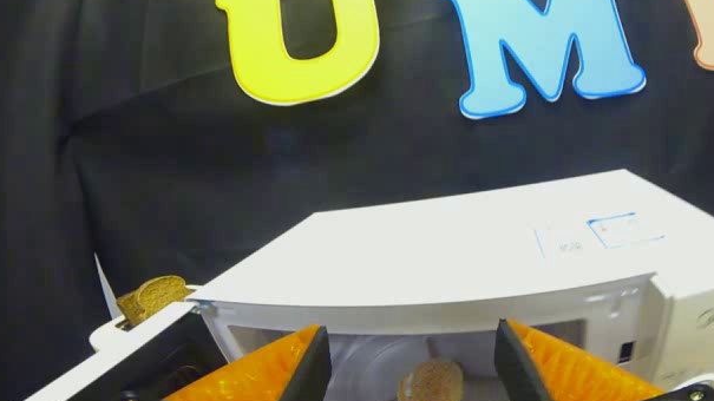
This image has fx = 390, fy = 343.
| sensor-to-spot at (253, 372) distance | 11.2 centimeters. |
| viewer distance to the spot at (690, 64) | 45.2 centimeters. |
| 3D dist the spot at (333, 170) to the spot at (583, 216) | 46.3 centimeters. |
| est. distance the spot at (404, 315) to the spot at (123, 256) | 78.4 centimeters. |
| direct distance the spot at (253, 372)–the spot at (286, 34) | 68.8 centimeters. |
